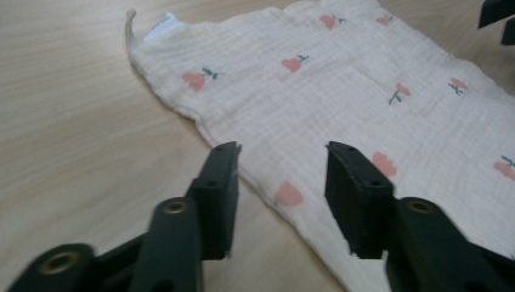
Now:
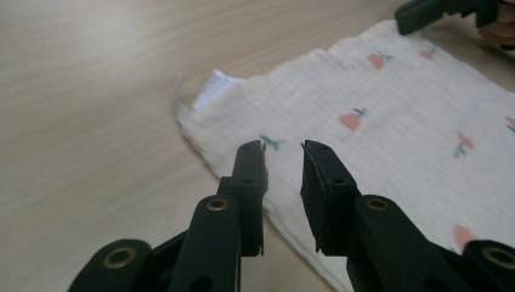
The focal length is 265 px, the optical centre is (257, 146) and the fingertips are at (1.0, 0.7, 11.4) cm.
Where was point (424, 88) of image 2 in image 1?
[373, 47]
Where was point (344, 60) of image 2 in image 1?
[295, 18]
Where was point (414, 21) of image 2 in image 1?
out of view
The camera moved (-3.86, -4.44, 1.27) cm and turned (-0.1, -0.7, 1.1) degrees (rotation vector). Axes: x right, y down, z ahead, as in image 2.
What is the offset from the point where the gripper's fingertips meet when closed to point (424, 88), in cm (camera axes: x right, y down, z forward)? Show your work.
Match in image 1: (373, 47)
Lens distortion: small
Corrected for the turn = (373, 47) rotated by (0.1, 0.7, -1.1) degrees = (375, 44)
Parallax in x = 375 − 424 = -49 px
Pixels from centre = 375 − 257 = 118 px
Depth = (focal length × move right − pixels from centre × move ahead) / parallax = (265 × (-3.86) − 118 × 1.27) / (-49) = (-1022.9 − 149.86) / (-49) = -1172.76 / (-49) = 23.9 cm
Right of the camera ≈ 15.2 cm
Down from the camera ≈ -5.3 cm
Offset = (right, down, depth) − fingertips = (15.2, -5.3, 23.9) − (1.0, 0.7, 11.4) = (14.2, -6.0, 12.5) cm
Would closing now pinch that exact spot? no
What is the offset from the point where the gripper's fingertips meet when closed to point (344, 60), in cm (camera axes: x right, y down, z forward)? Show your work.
Match in image 1: (295, 18)
Lens distortion: small
Corrected for the turn = (295, 18) rotated by (0.1, 0.7, -1.1) degrees = (296, 16)
Parallax in x = 296 − 344 = -48 px
Pixels from centre = 296 − 257 = 39 px
Depth = (focal length × move right − pixels from centre × move ahead) / parallax = (265 × (-3.86) − 39 × 1.27) / (-48) = (-1022.9 − 49.53) / (-48) = -1072.43 / (-48) = 22.3 cm
Right of the camera = (x − centre x) × depth / focal length = (344 − 257) × 22.3 / 265 = 7.3 cm
Down from the camera = (y − centre y) × depth / focal length = (60 − 146) × 22.3 / 265 = -7.2 cm
Offset = (right, down, depth) − fingertips = (7.3, -7.2, 22.3) − (1.0, 0.7, 11.4) = (6.3, -7.9, 10.9) cm
Would closing now pinch that exact spot? no
